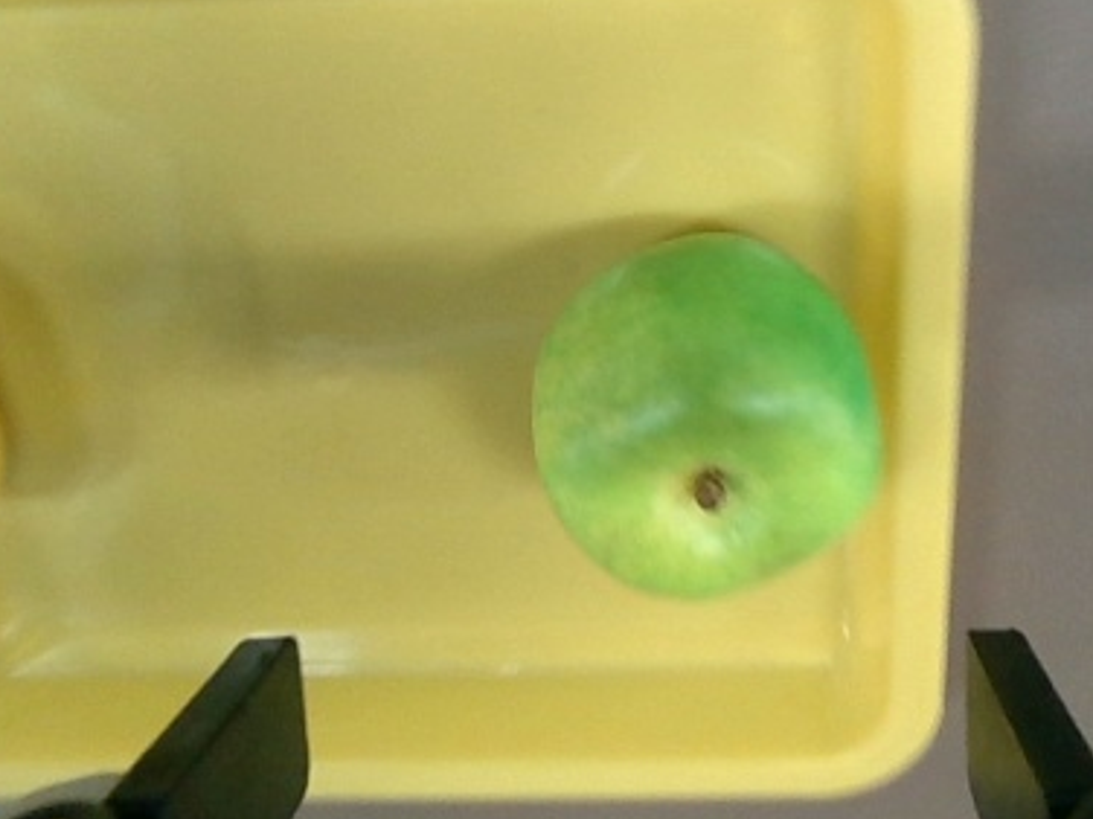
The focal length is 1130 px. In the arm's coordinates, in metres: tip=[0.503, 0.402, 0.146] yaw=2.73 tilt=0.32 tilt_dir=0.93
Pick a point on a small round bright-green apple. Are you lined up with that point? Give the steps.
Small round bright-green apple: pixel (707, 402)
Where the gripper would land: (679, 391)
Offset right in the picture: about 0.005 m
Offset up in the picture: about -0.002 m
Picture right, in the arm's axes = (cos(yaw), sin(yaw)) = (cos(2.73), sin(2.73)) = (-0.916, 0.400)
Picture up, in the arm's axes = (-sin(yaw), cos(yaw)) = (-0.400, -0.916)
Move = offset right * picture right + offset up * picture up = 0.005 * (-0.916, 0.400) + (-0.002) * (-0.400, -0.916) = (-0.004, 0.004) m
Target = tip + move = (0.503, 0.402) + (-0.004, 0.004) = (0.499, 0.406) m
Distance to move = sqrt((-0.004)^2 + 0.004^2) = 0.006 m
Lined up (within 0.02 m)? 0.006 < 0.02, so yes
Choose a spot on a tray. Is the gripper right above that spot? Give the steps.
Tray: pixel (254, 181)
Where the gripper would land: (679, 391)
Offset right in the picture: about -0.114 m
Offset up in the picture: about 0.020 m
Picture right, in the arm's axes = (cos(yaw), sin(yaw)) = (cos(2.73), sin(2.73)) = (-0.916, 0.400)
Picture up, in the arm's axes = (-sin(yaw), cos(yaw)) = (-0.400, -0.916)
Move = offset right * picture right + offset up * picture up = -0.114 * (-0.916, 0.400) + 0.020 * (-0.400, -0.916) = (0.096, -0.064) m
Target = tip + move = (0.503, 0.402) + (0.096, -0.064) = (0.599, 0.338) m
Distance to move = sqrt(0.096^2 + (-0.064)^2) = 0.115 m
Lined up (within 0.02 m)? 0.115 >= 0.02, so no
